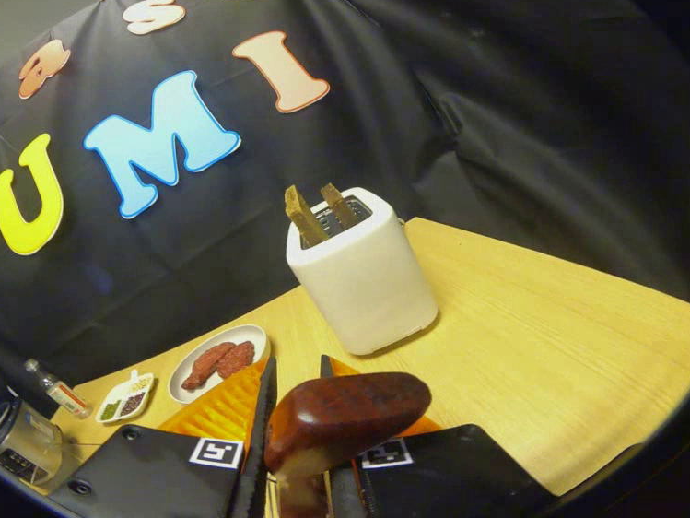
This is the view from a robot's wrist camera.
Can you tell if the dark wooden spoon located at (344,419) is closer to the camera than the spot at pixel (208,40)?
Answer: Yes
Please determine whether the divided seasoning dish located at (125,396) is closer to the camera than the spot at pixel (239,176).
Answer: Yes
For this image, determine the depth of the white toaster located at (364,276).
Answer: Approx. 29.0 cm
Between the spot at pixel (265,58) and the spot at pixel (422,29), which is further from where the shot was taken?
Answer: The spot at pixel (265,58)
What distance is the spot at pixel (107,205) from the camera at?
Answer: Approx. 54.2 cm
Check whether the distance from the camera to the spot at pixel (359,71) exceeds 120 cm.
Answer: No
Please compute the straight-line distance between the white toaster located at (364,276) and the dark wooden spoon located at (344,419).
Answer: Approx. 23.6 cm
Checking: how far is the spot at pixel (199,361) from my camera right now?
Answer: Approx. 45.5 cm
